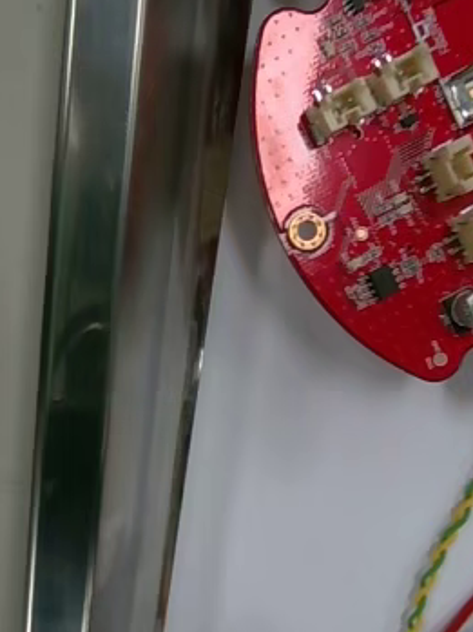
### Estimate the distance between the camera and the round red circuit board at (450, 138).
12.0 cm.

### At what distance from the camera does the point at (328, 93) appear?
11.7 cm.

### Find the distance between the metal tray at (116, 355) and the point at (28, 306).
3.8 cm.

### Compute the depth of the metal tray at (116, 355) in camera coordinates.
10.5 cm.

